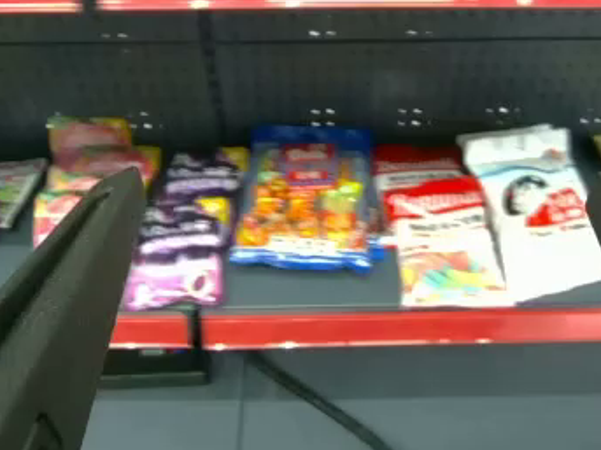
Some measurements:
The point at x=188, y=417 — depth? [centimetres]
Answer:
94.9 cm
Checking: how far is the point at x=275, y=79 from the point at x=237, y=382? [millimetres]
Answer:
518 mm
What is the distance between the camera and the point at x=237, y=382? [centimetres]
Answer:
98.0 cm
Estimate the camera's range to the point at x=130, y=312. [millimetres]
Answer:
624 mm
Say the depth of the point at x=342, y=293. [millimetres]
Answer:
637 mm
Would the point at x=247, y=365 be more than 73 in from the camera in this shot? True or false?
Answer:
false
